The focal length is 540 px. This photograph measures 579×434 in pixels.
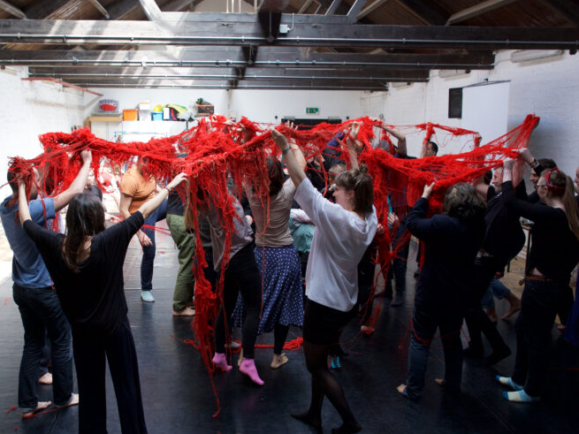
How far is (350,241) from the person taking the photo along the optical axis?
8.57ft

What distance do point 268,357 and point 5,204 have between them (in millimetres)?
2111

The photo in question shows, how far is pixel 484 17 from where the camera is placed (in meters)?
8.21

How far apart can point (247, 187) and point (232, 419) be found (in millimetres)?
1367

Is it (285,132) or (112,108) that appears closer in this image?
(285,132)

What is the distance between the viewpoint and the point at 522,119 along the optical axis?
8.02 meters

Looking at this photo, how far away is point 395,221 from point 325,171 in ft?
2.46

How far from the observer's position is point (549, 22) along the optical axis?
24.0 feet

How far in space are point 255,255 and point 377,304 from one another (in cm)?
212

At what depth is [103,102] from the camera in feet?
52.2

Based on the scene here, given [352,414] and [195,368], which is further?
[195,368]

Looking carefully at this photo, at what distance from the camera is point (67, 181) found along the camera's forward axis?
3.10 m

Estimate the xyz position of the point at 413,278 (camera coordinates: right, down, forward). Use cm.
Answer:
(141, 72, 629)

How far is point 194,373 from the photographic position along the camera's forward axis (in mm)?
3616

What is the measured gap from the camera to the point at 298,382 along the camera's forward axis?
3.56 m

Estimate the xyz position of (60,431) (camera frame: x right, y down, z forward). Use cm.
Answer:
(-127, 119, 284)

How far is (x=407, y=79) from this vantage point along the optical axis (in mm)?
10539

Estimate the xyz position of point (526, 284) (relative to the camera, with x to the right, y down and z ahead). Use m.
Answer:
(1.40, 0.41, 3.32)

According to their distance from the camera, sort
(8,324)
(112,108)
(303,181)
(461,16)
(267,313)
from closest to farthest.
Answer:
1. (303,181)
2. (267,313)
3. (8,324)
4. (461,16)
5. (112,108)

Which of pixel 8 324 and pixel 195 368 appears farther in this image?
pixel 8 324

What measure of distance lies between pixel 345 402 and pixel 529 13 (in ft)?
21.1

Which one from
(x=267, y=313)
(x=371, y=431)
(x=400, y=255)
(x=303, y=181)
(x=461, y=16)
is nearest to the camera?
(x=303, y=181)

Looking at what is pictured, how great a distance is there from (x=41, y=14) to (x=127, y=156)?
592cm
